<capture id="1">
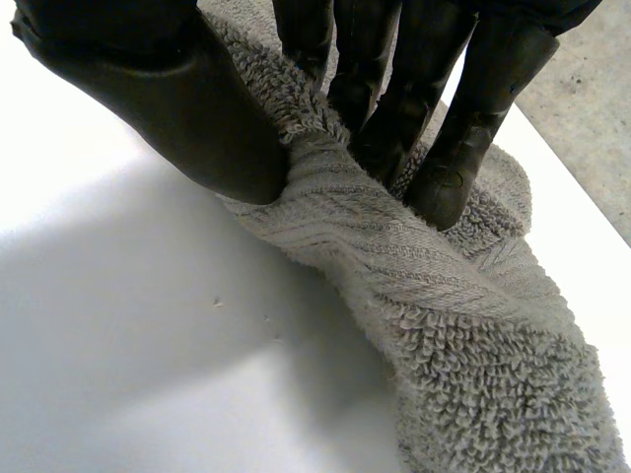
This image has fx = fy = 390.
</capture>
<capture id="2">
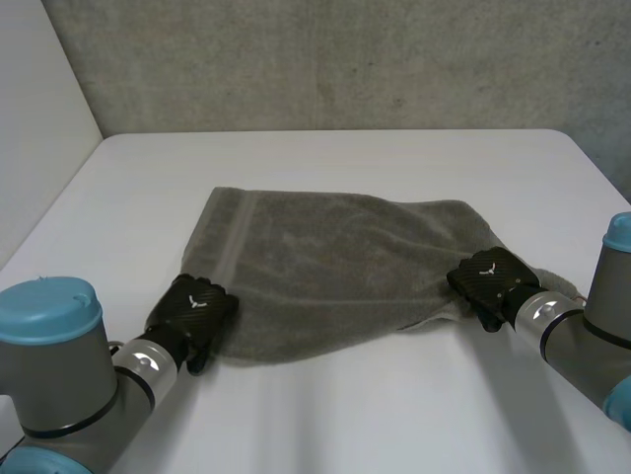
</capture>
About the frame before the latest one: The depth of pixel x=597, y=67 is 52.3 cm.
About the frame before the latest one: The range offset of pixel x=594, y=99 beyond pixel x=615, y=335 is 18.7 cm.
